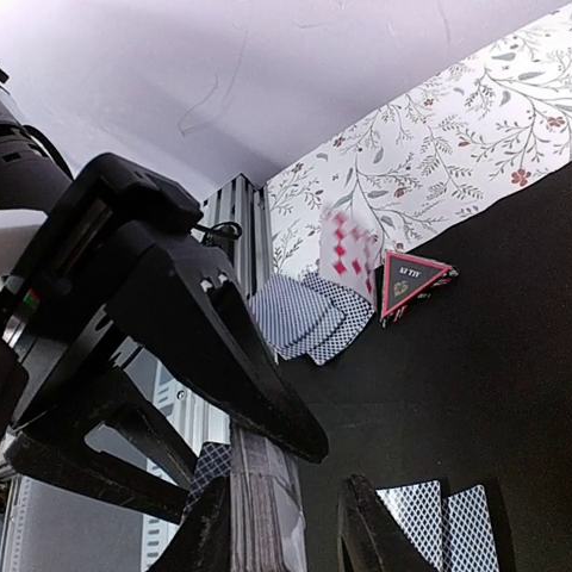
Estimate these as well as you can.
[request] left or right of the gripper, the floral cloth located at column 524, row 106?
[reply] I'd say right.
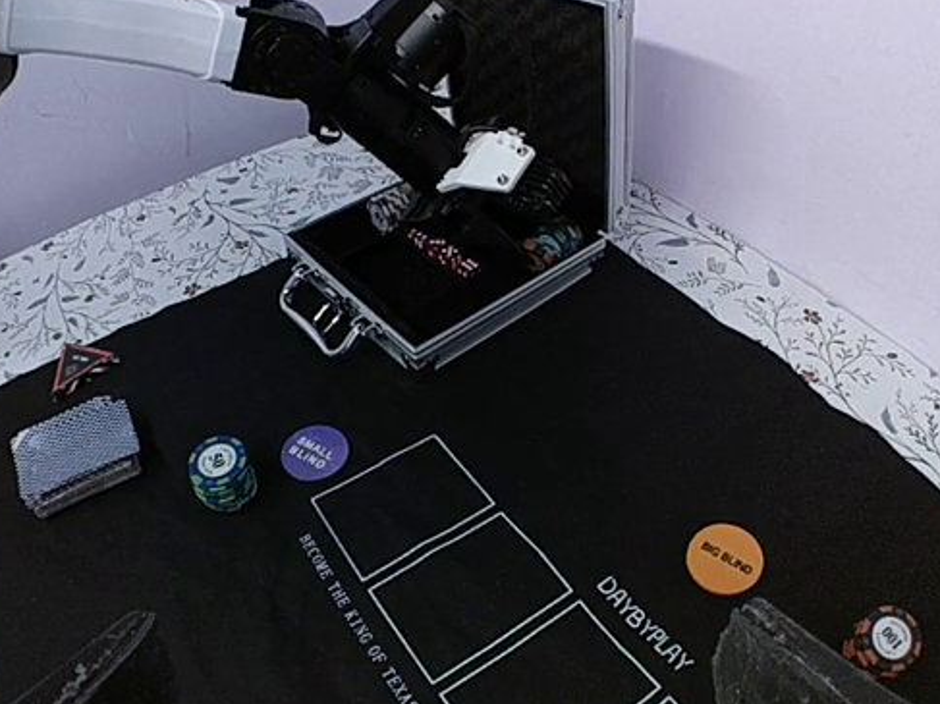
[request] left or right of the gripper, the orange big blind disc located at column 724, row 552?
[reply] I'd say right.
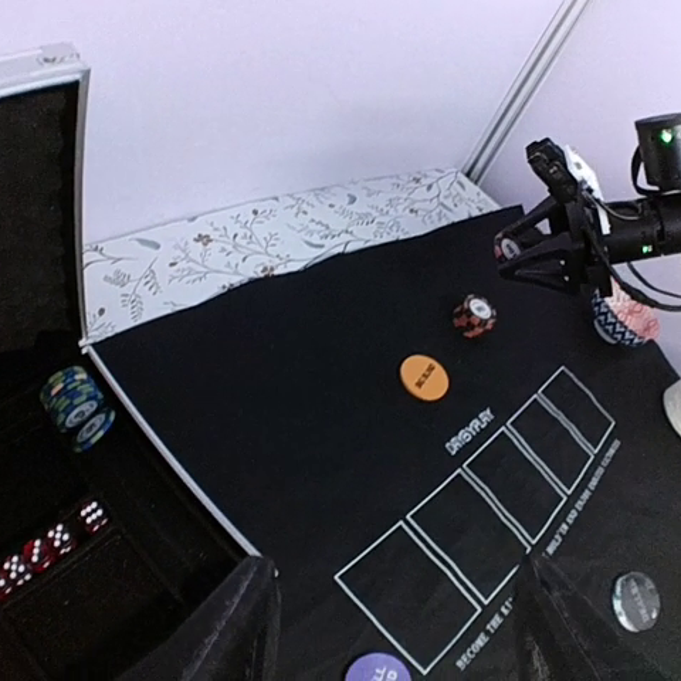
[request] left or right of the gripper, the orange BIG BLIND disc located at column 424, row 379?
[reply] I'd say right.
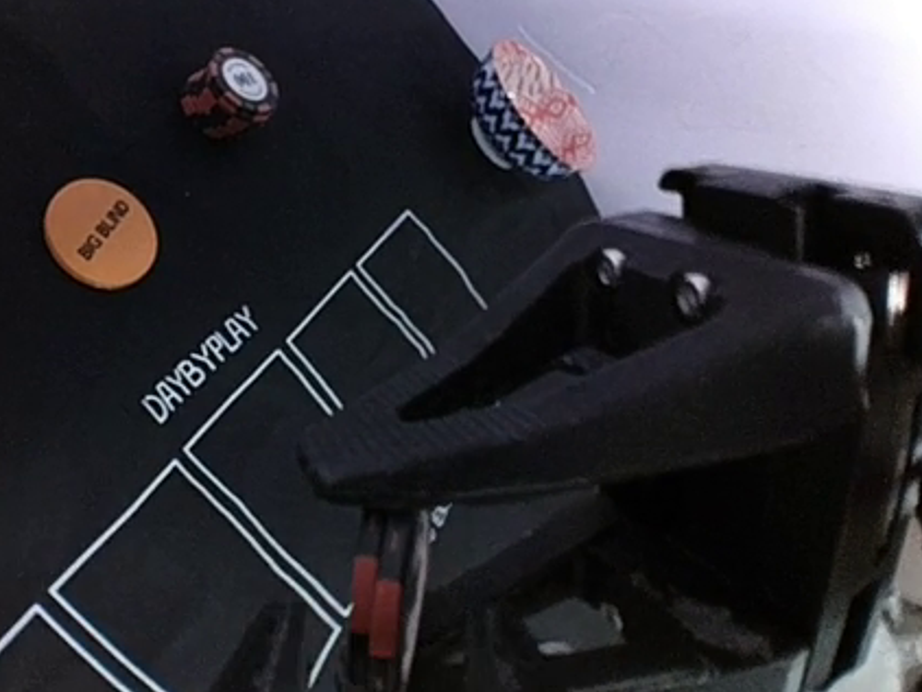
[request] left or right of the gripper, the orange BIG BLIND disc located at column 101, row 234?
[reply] I'd say left.
